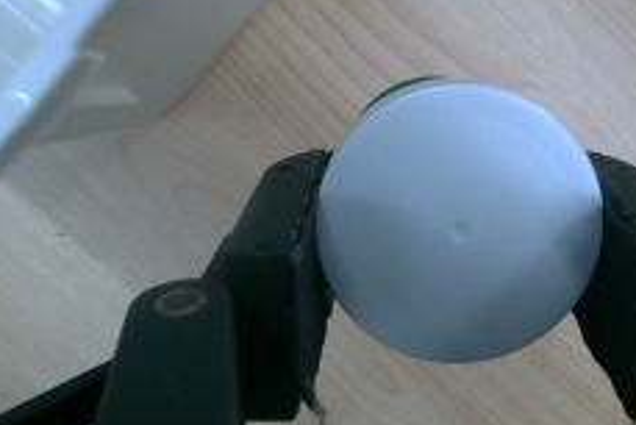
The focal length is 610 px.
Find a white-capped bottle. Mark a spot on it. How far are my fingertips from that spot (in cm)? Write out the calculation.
Where the fingertips would meet: pixel (446, 201), depth ≈ 11.2 cm
White-capped bottle: pixel (459, 237), depth ≈ 8.3 cm
Forward = object depth - fingertip depth = 8.3 - 11.2 = -2.9 cm
Right of the fingertips ≈ -0.1 cm
Down from the fingertips ≈ 0.3 cm
Straight-line distance = √(forward² + right² + down²) = √((-2.9)² + (-0.1)² + 0.3²) = 2.9 cm
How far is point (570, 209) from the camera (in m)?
0.083
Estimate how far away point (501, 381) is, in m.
0.256
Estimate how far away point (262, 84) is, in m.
0.241
